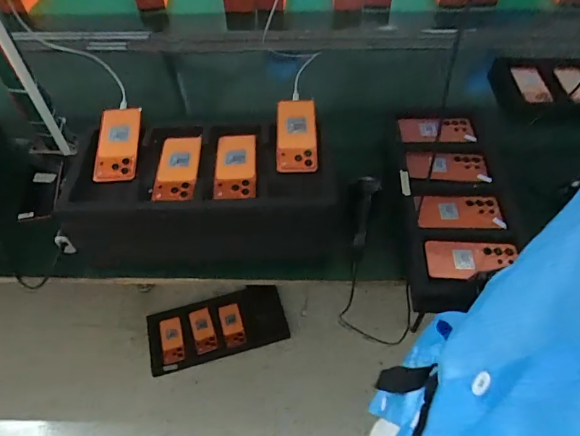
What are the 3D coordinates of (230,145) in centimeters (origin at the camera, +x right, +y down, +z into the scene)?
(-11.6, -14.2, 80.8)

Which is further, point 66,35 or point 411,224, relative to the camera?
point 66,35

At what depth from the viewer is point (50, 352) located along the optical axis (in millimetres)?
1488

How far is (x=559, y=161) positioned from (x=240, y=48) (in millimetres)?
902

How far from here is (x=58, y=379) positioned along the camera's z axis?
141.3cm

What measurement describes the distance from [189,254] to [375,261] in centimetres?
35.0

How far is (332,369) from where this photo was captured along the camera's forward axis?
1386 mm

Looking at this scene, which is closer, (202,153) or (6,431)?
(202,153)

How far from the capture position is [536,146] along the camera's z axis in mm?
858

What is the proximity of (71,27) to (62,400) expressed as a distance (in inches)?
46.01

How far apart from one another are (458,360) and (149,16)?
4.315 ft

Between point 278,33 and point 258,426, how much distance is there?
3.919 feet

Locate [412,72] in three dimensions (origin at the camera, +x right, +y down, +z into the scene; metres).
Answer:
(0.373, -0.441, 1.262)

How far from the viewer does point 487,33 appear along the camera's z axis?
1.214 metres

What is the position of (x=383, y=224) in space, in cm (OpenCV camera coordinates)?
(18.1, 1.2, 80.3)

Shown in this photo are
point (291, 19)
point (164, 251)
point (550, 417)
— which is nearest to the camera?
point (550, 417)

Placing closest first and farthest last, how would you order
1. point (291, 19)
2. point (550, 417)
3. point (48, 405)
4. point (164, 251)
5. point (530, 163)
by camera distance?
point (550, 417) → point (164, 251) → point (530, 163) → point (291, 19) → point (48, 405)

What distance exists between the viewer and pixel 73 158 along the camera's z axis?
99.3 centimetres

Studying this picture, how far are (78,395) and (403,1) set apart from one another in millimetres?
1594

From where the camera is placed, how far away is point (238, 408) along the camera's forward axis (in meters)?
1.331

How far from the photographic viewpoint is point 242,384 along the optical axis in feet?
4.503

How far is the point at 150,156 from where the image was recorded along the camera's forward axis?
0.825 m
